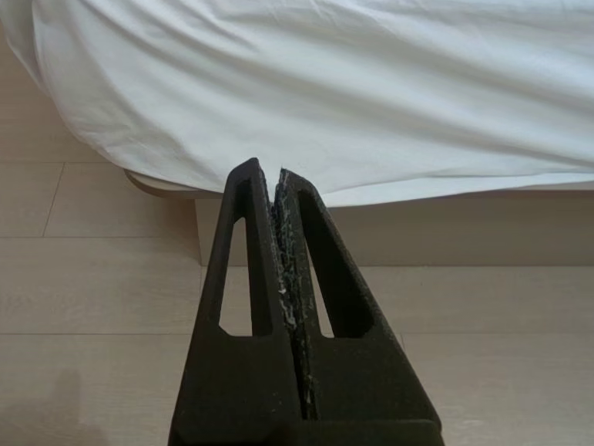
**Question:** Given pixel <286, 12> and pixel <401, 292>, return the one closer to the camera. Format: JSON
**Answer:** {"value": "pixel <286, 12>"}

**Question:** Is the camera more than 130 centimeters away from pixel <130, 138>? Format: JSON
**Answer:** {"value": false}

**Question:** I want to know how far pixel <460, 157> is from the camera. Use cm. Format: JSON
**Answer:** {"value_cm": 61.5}

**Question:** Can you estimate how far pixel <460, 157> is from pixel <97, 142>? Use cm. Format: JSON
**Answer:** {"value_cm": 43.4}

